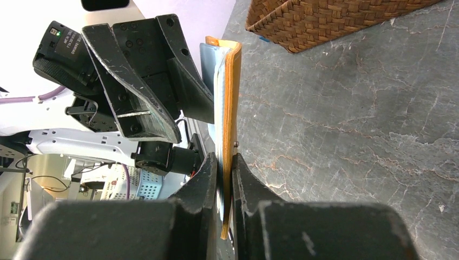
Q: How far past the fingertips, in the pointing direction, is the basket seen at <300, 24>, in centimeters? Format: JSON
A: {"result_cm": 16.7}
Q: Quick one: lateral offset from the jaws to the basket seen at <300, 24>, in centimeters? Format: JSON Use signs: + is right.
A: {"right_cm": 8.0}
